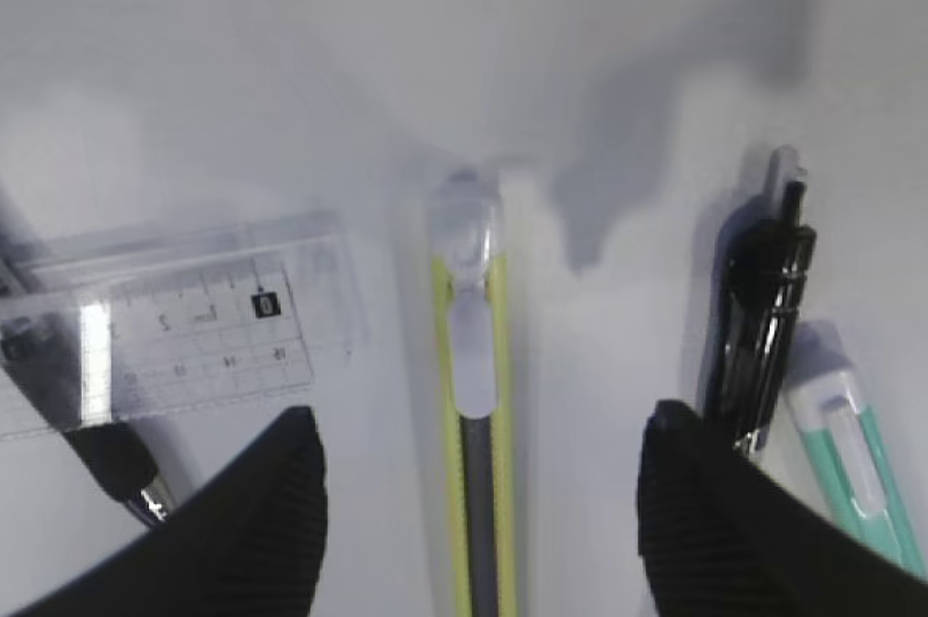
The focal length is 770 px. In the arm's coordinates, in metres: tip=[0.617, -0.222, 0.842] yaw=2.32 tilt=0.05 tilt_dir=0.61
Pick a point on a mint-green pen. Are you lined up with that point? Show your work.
Mint-green pen: pixel (834, 418)
Where the gripper would land: (474, 317)
Gap right in the image ≈ 0.075 m
Gap up in the image ≈ -0.022 m
Image right, in the arm's axes = (cos(yaw), sin(yaw)) = (cos(2.32), sin(2.32)) = (-0.681, 0.732)
Image up, in the arm's axes = (-sin(yaw), cos(yaw)) = (-0.732, -0.681)
Move = gap right × image right + gap up × image up = 0.075 × (-0.681, 0.732) + (-0.022) × (-0.732, -0.681) = (-0.035, 0.070) m
Goal = tip + move = (0.617, -0.222) + (-0.035, 0.070) = (0.582, -0.152) m
Length of the move = √((-0.035)² + 0.070²) = 0.078 m
Lined up (within 0.02 m)? 0.078 ≥ 0.02, so no
